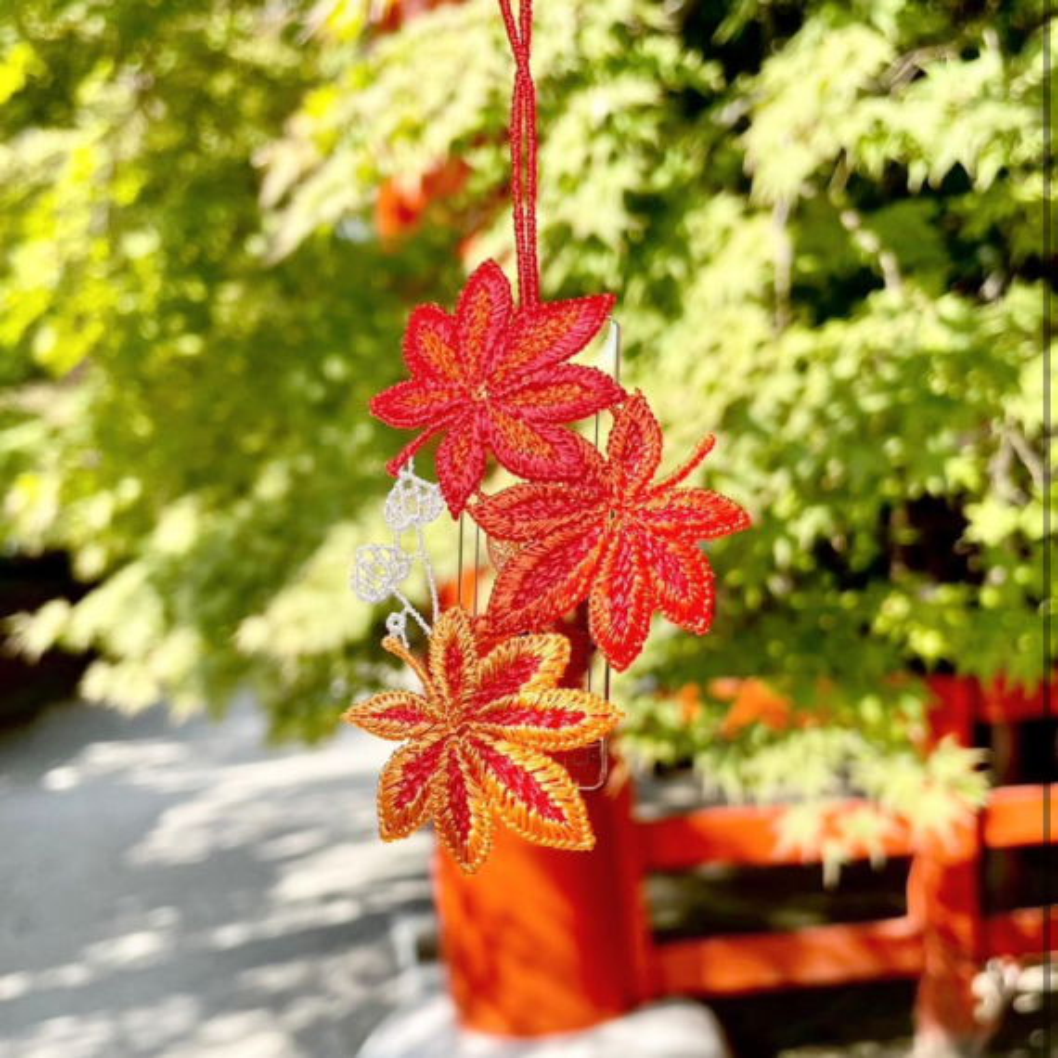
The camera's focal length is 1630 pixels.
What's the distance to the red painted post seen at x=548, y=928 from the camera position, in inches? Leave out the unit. 87
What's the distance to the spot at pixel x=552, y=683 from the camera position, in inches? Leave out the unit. 42
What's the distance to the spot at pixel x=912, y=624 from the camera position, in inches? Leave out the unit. 77
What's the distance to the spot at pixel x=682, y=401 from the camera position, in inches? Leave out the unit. 72
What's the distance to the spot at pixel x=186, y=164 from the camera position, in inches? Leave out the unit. 91
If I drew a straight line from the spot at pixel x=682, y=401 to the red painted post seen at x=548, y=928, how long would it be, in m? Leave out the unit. 0.79
